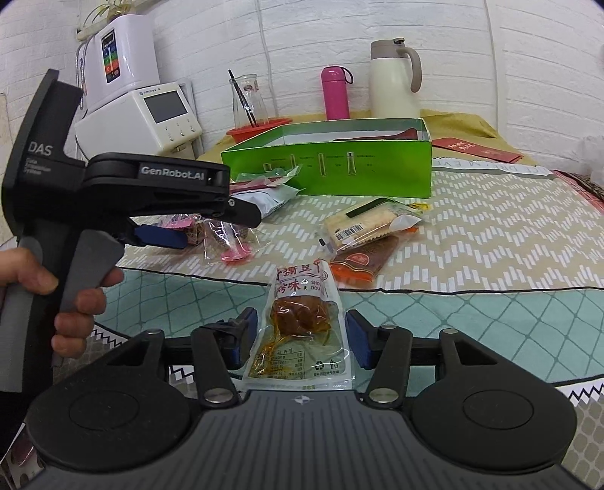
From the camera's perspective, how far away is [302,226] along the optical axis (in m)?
0.29

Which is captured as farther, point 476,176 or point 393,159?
point 476,176

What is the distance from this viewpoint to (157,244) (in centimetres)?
23.8

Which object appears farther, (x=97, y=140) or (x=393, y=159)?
(x=97, y=140)

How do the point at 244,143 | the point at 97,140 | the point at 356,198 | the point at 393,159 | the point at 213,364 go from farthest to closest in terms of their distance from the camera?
the point at 97,140, the point at 244,143, the point at 356,198, the point at 393,159, the point at 213,364

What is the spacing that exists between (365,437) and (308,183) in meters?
0.33

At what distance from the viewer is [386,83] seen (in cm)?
57.5

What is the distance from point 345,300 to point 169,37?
1061 millimetres

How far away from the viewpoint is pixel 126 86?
2.062 ft

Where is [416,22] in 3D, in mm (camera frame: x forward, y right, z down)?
(540, 306, -605)

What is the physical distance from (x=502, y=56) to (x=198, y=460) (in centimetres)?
92.9

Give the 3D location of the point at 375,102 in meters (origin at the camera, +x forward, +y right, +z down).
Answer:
(0.627, 0.181, -0.359)

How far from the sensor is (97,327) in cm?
19.0

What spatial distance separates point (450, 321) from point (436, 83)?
73.5cm

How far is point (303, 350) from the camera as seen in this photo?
0.13 metres

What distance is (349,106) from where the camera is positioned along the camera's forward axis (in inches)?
28.79

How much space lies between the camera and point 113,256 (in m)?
0.15
